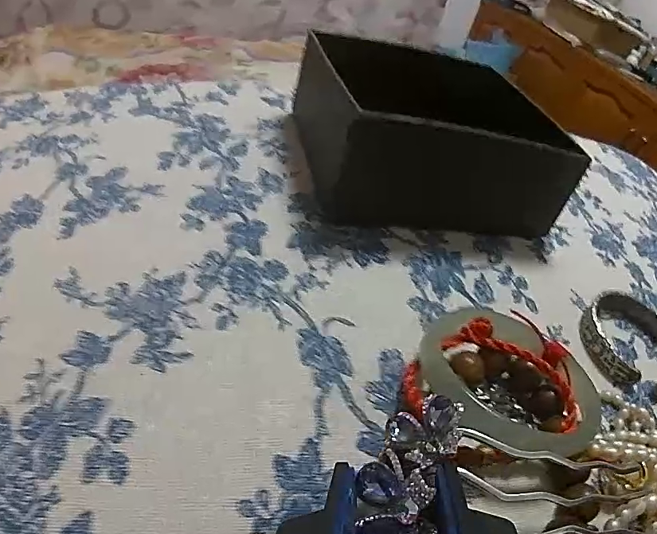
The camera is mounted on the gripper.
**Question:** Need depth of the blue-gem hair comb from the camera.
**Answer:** 11 centimetres

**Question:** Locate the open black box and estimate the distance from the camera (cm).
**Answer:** [438, 141], 20 centimetres

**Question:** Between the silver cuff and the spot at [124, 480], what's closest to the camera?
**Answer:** The spot at [124, 480]

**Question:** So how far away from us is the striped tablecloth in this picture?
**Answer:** No striped tablecloth in view

